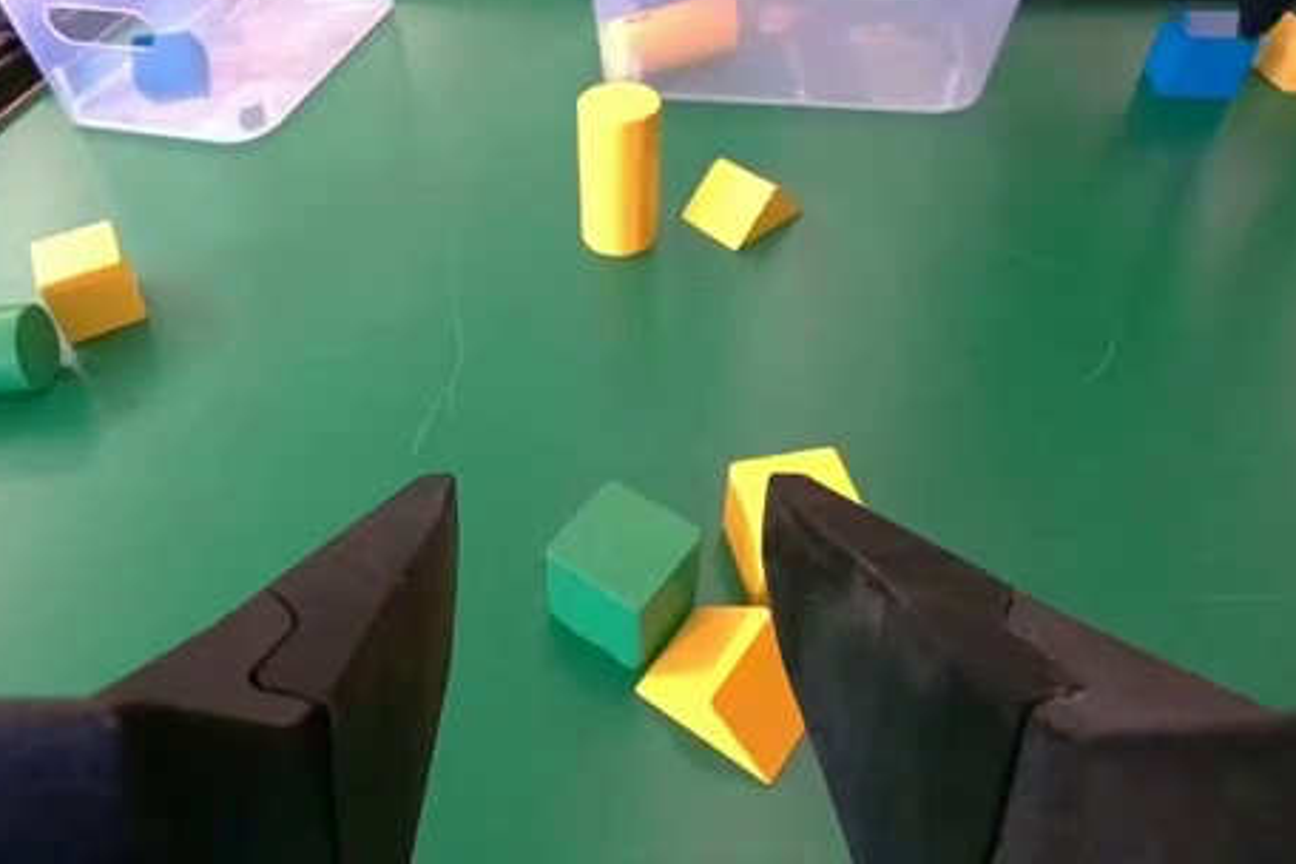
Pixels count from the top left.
Prompt: If you average the pixel positions of the green cube near column 623, row 552 and the yellow cube near column 86, row 279, is the result to the left or right of the green cube near column 623, row 552?
(A) right
(B) left
Response: B

Prompt: Suppose the frame gets spun around a half turn. Would the yellow cube near column 86, row 279 then be to the left or right of the blue block near column 1197, row 66?
(A) right
(B) left
Response: A

Prompt: The gripper is over the green cube near column 623, row 552 and must go to the blue block near column 1197, row 66. Which way across the image should it move, left or right?
(A) left
(B) right
Response: B

Prompt: In a depth map from this camera where larger values mean farther, would the green cube near column 623, row 552 have a smaller value than the yellow cube near column 86, row 279?
(A) no
(B) yes
Response: B

Prompt: In a nearest-first ordering of the green cube near column 623, row 552 and the yellow cube near column 86, row 279 by distance from the camera, would placing the yellow cube near column 86, row 279 second be correct or wrong?
(A) wrong
(B) correct
Response: B

